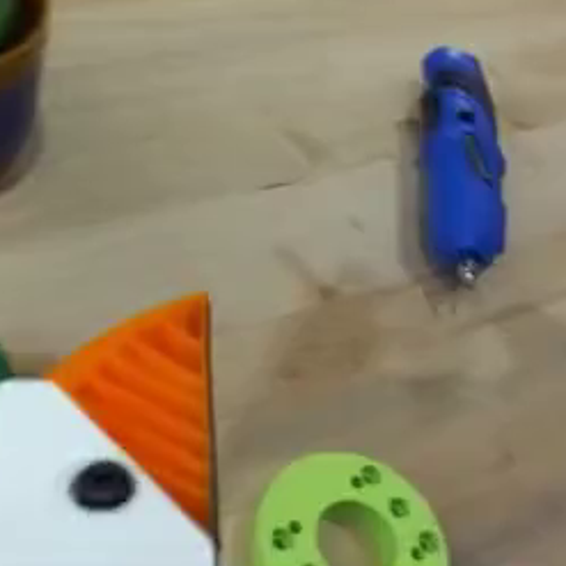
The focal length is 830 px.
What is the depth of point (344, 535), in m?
0.388
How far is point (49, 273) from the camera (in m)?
0.450
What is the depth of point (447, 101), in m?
0.566
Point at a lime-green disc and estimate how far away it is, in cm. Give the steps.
Location: (342, 489)
Opposite edges: (258, 512), (432, 515)
Span in the image = √((432 - 258)² + (515 - 512)²) = 174 px
True span ≈ 8.3 cm
Distance = focal length · true span / span in the image = 830 · 8.3 / 174 = 39.6 cm
